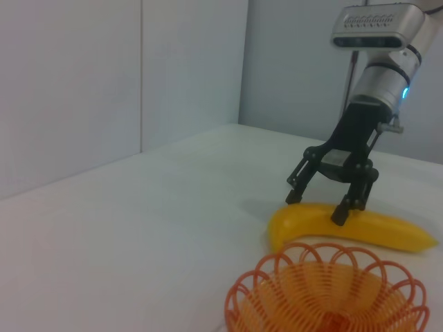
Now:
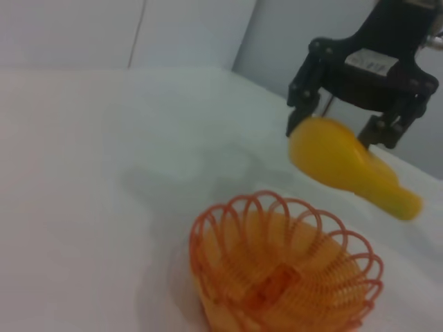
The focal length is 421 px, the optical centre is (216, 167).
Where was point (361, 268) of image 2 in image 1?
[406, 296]
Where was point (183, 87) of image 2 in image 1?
[195, 155]
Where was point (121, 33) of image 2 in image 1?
[125, 126]
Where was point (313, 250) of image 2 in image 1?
[356, 289]
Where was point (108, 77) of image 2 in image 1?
[124, 169]
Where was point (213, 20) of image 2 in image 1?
[206, 85]
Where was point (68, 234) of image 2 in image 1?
out of view
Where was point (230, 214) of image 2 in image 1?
[261, 278]
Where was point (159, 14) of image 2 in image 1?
[155, 98]
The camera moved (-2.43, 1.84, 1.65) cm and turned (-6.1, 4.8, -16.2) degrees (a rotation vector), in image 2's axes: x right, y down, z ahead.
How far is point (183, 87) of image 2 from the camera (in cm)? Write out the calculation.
Match in image 1: (195, 155)
Lens distortion: small
Corrected for the turn = (195, 155) rotated by (6.1, -4.8, 16.2) degrees = (170, 100)
Parallax in x = 170 - 183 = -13 px
Pixels from centre = 170 - 216 = -46 px
Depth = (focal length · move right - pixels from centre · move ahead) / parallax = (421 · (-2.43) - (-46) · 1.65) / (-13) = (-1023.03 - (-75.9)) / (-13) = -947.13 / (-13) = 72.9 cm
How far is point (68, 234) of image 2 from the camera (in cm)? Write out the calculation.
Match in image 1: out of view, so can't triangulate
Depth by eye ≈ 30.6 cm
